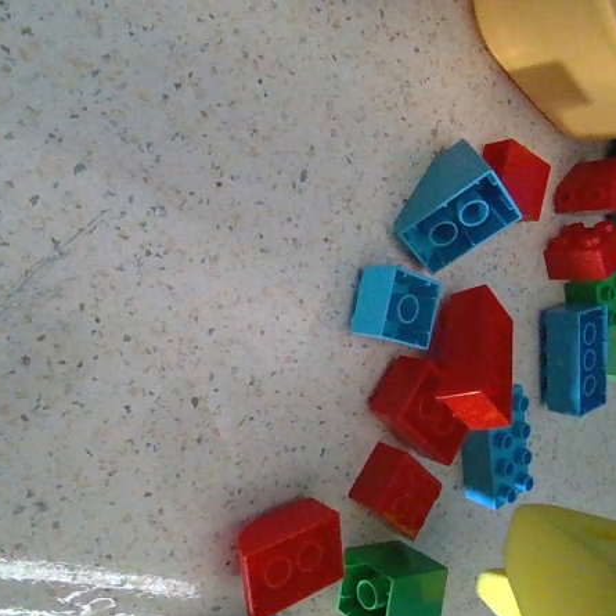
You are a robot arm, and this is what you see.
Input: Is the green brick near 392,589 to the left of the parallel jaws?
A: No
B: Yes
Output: A
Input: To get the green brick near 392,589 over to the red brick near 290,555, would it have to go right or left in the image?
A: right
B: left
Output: B
